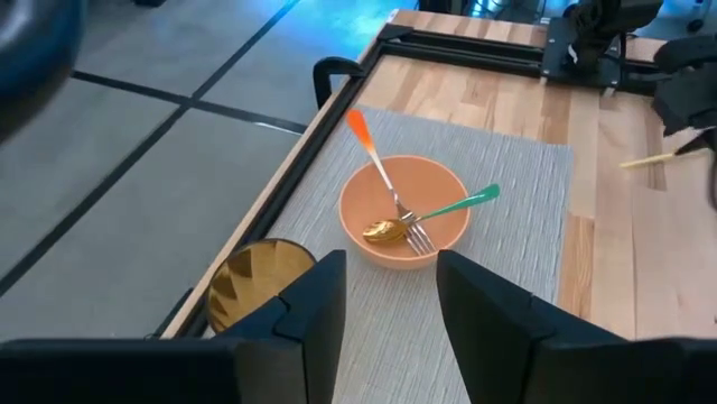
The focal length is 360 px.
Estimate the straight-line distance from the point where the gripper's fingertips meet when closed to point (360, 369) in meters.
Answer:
0.31

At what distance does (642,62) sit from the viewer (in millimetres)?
623

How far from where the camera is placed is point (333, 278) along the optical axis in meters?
0.08

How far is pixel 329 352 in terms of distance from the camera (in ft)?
0.26

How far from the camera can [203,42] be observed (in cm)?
247.6

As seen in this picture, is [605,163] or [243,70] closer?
[605,163]

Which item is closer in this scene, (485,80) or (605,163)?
(605,163)

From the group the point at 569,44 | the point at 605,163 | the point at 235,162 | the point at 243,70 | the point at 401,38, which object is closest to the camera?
the point at 605,163

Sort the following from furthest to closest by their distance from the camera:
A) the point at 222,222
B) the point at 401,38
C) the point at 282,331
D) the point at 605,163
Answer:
the point at 222,222, the point at 401,38, the point at 605,163, the point at 282,331

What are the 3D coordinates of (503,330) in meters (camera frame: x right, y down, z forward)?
(0.027, 0.023, 0.067)

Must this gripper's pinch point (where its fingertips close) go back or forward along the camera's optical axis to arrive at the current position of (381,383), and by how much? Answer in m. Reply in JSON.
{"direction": "forward", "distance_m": 0.260}

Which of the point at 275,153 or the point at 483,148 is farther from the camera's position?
the point at 275,153

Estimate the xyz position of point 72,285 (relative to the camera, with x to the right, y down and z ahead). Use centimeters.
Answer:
(-113.5, 31.3, 141.0)

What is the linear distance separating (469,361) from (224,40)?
282.4cm

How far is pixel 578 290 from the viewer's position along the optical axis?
1.361 ft

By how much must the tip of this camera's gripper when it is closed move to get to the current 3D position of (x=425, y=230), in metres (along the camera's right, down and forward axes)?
(0.069, 0.012, 0.340)

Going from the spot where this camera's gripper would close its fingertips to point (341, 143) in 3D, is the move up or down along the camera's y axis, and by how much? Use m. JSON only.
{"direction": "up", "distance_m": 0.120}

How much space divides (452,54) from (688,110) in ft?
1.31

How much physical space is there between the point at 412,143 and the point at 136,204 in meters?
1.53

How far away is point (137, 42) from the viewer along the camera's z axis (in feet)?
8.29

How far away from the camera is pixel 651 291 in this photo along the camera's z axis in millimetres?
408

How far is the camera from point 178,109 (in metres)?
2.04

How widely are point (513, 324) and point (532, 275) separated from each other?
0.41 metres

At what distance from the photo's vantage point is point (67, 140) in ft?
6.34

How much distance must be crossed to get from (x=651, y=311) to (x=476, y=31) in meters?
0.60

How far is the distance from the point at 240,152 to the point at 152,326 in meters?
0.87

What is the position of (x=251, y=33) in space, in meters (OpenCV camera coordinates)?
(-0.762, -1.201, 2.512)
